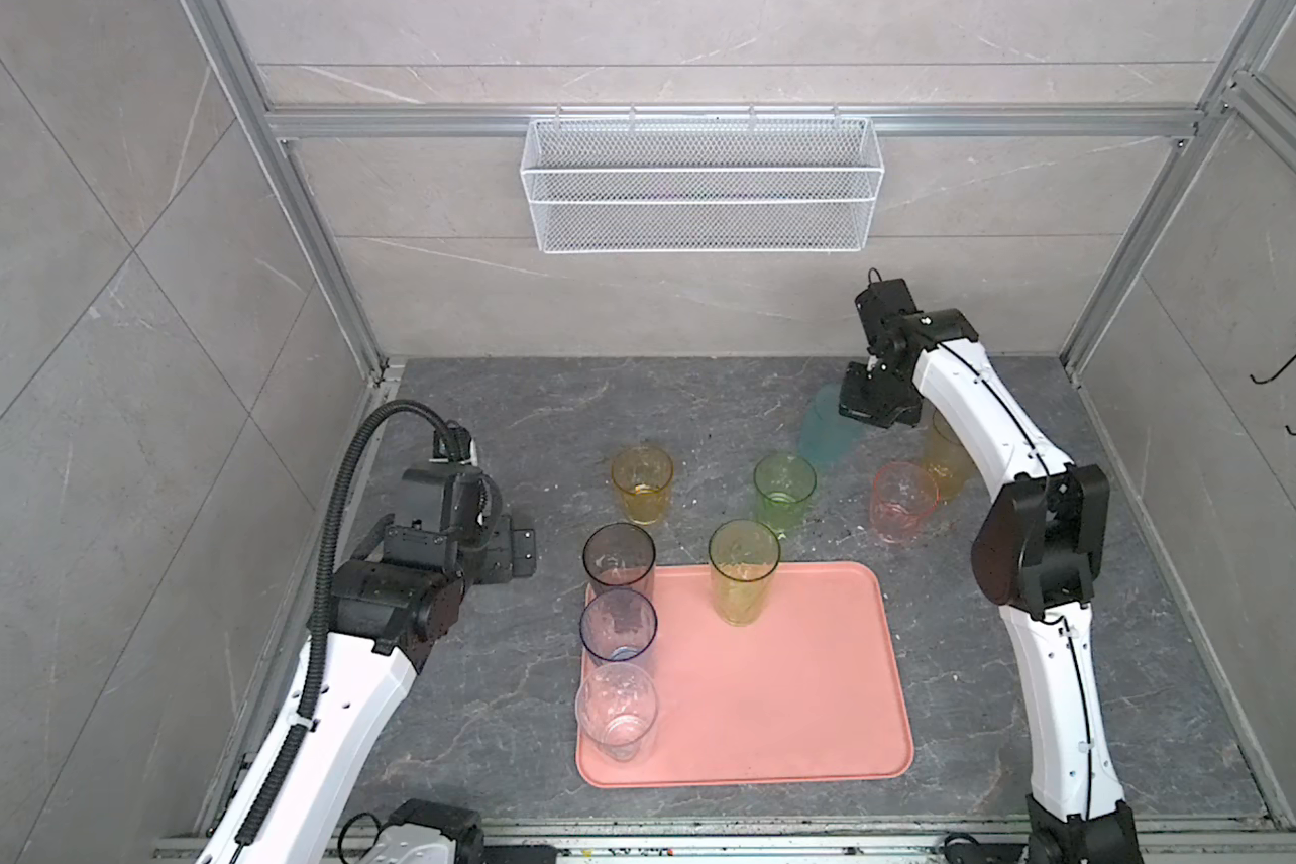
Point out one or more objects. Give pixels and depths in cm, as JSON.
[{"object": "dark grey tall glass", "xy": [612, 550], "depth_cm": 84.3}, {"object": "green short glass", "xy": [781, 492], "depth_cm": 104.7}, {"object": "yellow short glass", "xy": [645, 496], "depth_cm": 97.2}, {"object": "pink short glass", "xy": [898, 503], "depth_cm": 104.1}, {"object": "white wire mesh basket", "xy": [733, 195], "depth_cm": 96.5}]
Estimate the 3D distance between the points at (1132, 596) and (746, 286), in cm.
69.3
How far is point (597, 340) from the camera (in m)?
1.245
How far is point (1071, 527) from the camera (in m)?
0.665
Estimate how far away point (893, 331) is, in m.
0.780
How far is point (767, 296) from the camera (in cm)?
117.9
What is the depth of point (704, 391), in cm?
119.4
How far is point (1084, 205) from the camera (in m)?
1.060
